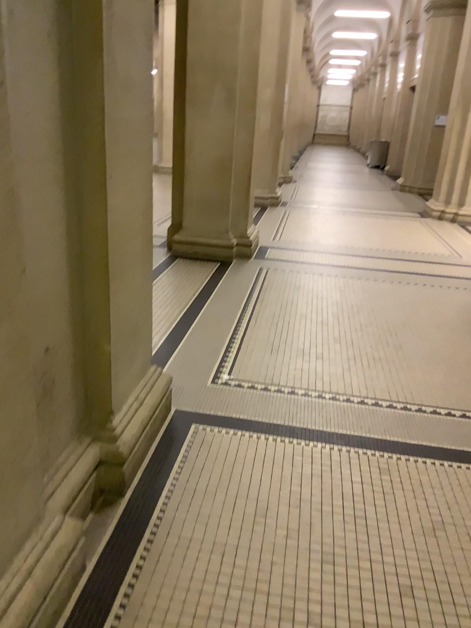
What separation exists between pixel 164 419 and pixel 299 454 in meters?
0.71

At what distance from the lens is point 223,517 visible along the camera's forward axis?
2.05 m

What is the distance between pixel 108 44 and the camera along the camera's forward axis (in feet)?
5.64

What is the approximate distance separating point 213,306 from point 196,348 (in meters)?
0.81

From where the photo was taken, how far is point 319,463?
7.95 feet

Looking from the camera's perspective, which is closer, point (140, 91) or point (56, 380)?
point (56, 380)

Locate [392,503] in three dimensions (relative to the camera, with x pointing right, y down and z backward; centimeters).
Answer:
(67, 83, -220)

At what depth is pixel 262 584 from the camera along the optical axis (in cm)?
177

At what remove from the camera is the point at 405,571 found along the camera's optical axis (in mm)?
1859

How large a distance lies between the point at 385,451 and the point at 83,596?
1520 millimetres

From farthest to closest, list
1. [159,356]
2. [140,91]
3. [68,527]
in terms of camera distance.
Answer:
[159,356]
[140,91]
[68,527]

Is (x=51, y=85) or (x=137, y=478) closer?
(x=51, y=85)

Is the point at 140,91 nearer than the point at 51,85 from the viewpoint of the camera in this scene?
No

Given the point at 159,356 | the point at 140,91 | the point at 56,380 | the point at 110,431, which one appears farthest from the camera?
the point at 159,356

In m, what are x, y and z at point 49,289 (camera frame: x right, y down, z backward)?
(-0.59, -0.06, -1.66)

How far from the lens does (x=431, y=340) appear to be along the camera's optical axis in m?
3.93

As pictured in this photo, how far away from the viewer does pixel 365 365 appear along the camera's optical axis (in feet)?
11.3

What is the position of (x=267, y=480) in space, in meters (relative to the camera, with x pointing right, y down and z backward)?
(0.14, 0.76, -2.28)

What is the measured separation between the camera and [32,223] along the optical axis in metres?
1.46

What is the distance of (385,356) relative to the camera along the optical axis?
3.61 m

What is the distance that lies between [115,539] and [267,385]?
141 centimetres

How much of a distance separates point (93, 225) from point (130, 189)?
0.29 meters

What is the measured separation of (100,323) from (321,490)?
3.85 ft
